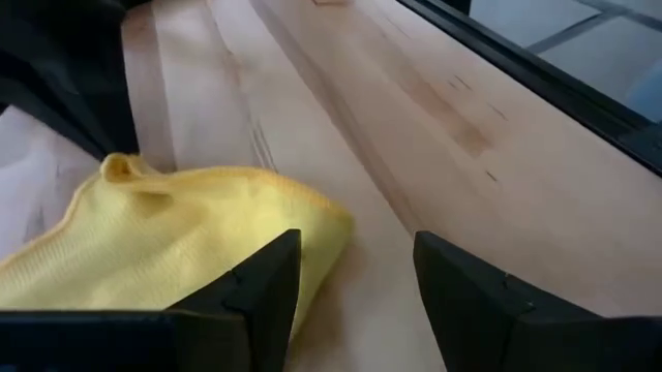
How far left or right of the fingertips is the cloth at <157, 230>?
1. left 3.5 in
2. right 3.5 in
Answer: 1
How far is the cloth at <157, 230> in front of your fingers, counting only the direction they point?
1. 2.1 in
2. 1.4 in
3. 3.0 in
Answer: 2
